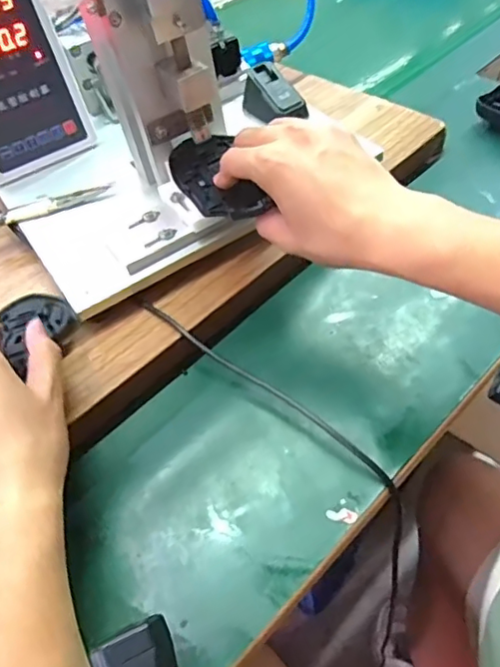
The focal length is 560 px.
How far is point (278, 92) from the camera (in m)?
0.537
